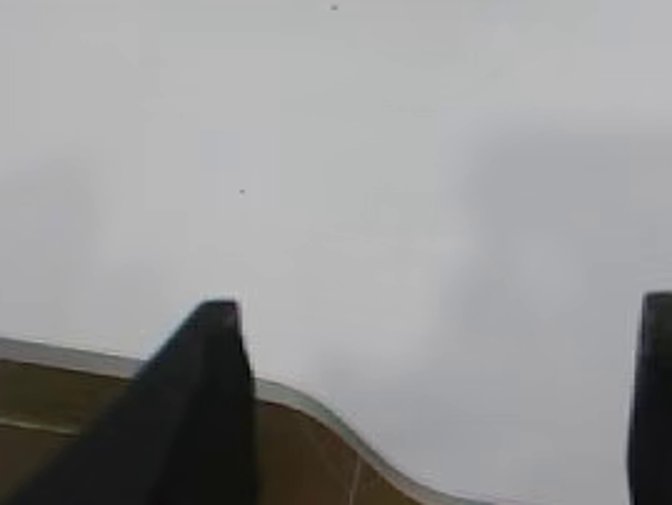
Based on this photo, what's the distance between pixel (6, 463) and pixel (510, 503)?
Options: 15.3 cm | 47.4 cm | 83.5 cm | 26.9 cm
83.5 cm

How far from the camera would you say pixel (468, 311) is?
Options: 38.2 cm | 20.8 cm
38.2 cm

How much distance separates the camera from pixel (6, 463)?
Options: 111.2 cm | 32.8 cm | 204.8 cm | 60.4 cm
111.2 cm

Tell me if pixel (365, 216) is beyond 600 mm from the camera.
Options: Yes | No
No

